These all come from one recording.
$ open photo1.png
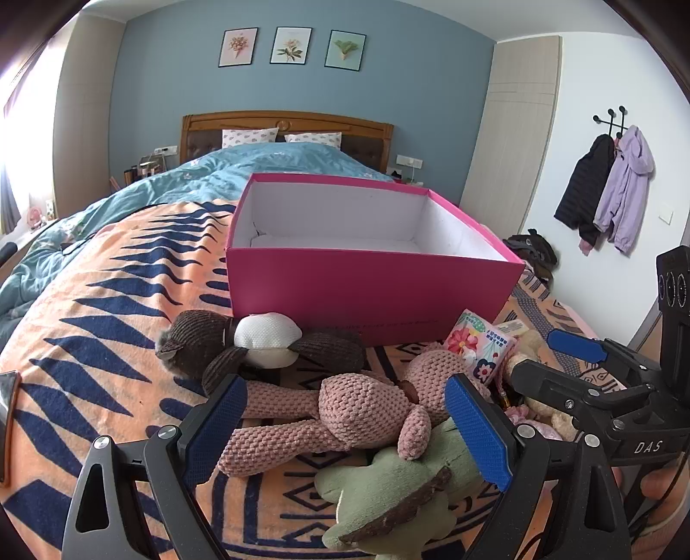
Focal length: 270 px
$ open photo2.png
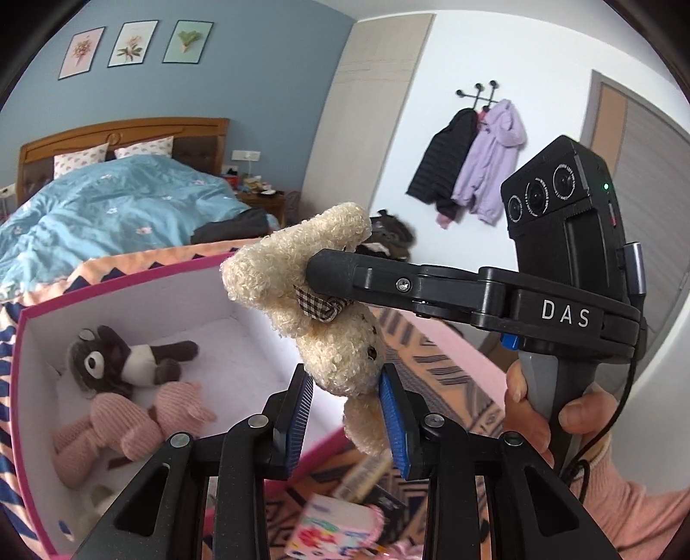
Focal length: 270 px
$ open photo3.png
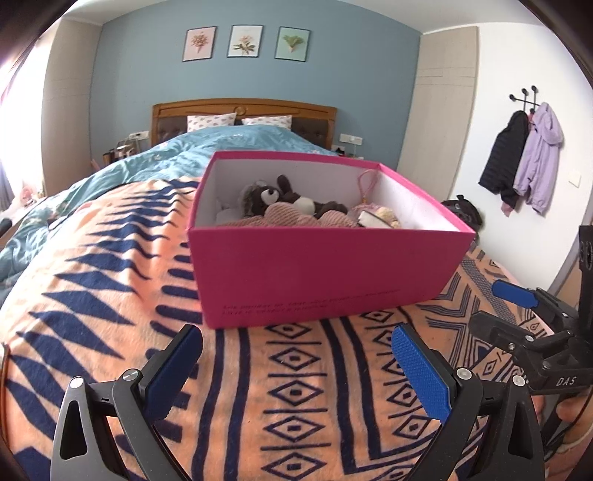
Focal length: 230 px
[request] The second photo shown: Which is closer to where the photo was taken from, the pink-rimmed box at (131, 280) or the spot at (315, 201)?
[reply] The nearer one is the pink-rimmed box at (131, 280).
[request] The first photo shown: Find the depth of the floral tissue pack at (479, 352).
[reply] Around 19.9 centimeters.
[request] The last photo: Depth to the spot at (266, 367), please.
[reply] Approximately 17.4 centimeters.
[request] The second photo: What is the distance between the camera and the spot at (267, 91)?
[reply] I'd estimate 152.3 centimeters.
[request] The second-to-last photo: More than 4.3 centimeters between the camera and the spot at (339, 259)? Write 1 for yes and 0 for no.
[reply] 1
